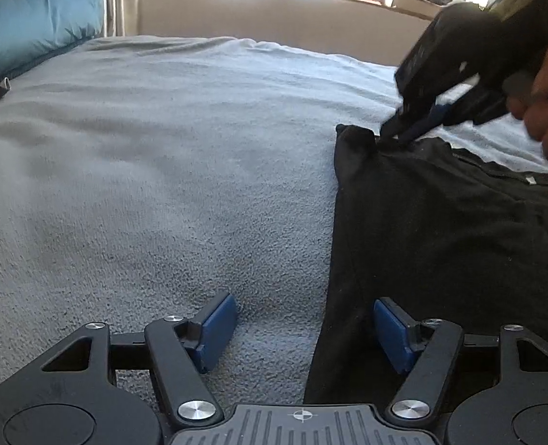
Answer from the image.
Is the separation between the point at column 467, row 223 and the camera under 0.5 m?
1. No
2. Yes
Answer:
2.
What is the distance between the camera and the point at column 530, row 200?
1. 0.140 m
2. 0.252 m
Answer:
2.
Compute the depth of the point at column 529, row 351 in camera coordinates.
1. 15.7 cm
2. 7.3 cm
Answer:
2.
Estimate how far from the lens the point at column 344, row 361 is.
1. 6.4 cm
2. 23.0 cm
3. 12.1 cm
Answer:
3.
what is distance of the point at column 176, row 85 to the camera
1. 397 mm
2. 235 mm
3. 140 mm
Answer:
1.
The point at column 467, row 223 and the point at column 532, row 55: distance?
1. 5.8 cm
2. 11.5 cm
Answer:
2.
